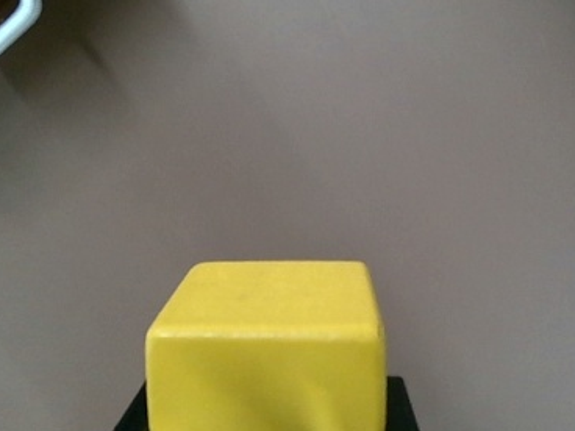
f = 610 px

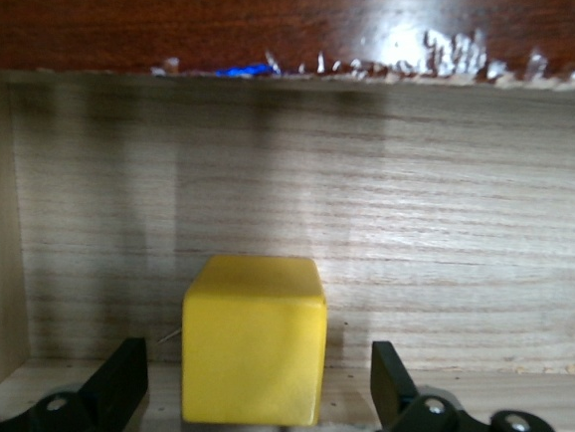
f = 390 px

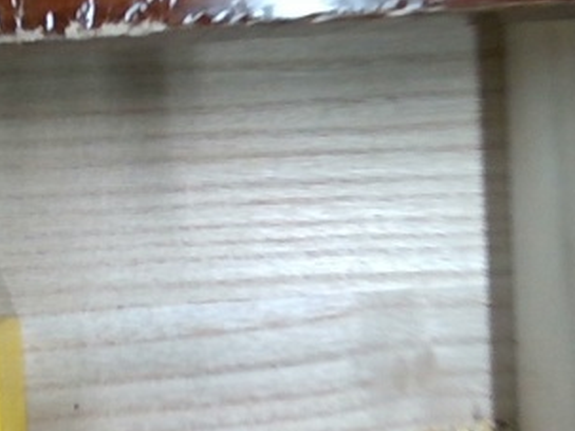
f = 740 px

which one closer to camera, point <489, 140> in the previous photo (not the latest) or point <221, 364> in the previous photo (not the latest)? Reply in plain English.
Point <221, 364> in the previous photo (not the latest) sits closer.

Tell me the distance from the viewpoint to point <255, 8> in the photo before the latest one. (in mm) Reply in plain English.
78 millimeters or so.

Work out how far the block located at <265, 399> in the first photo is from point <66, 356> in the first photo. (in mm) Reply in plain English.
roughly 539 millimeters

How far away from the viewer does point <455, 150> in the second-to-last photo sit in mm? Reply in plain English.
Depth: 169 millimeters.

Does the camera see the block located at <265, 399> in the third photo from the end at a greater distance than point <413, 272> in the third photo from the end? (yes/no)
no

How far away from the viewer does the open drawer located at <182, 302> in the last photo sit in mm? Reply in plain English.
239 millimeters or so.

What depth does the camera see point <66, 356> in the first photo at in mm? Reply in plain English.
It's 611 millimeters away.

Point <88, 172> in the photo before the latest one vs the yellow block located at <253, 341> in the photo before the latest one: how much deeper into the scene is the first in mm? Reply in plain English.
I'd say 36 millimeters.

